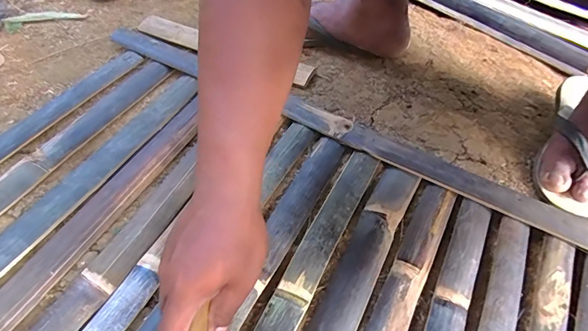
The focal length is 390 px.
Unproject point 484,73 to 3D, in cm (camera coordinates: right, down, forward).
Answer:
(32.7, -16.0, 69.4)

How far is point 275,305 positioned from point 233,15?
10.77 inches

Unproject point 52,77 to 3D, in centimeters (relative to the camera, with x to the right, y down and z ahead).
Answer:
(-38.1, -13.9, 57.8)

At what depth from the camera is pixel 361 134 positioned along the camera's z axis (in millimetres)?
528

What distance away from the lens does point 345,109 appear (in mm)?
585

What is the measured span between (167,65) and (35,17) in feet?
0.955

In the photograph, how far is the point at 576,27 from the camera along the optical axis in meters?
0.739

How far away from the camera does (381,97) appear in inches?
24.03

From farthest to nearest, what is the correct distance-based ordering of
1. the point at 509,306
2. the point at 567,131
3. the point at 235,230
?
the point at 567,131 > the point at 509,306 > the point at 235,230

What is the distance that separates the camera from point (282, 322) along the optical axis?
0.377 m

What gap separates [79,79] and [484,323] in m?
0.626

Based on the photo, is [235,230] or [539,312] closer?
[235,230]

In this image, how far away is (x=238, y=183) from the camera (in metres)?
0.304

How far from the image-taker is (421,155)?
506 mm

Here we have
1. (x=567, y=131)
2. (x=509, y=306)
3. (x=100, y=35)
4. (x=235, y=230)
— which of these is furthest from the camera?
(x=100, y=35)

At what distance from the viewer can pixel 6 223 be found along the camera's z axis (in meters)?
0.427

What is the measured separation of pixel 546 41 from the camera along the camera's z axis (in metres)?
0.747

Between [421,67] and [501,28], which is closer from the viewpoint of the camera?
[421,67]

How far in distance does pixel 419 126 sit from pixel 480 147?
84mm

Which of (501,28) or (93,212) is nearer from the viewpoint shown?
(93,212)

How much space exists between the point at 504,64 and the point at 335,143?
0.409 m

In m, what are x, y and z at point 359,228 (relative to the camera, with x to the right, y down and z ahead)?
(0.075, 0.073, 0.460)

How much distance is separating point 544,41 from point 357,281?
0.625 m
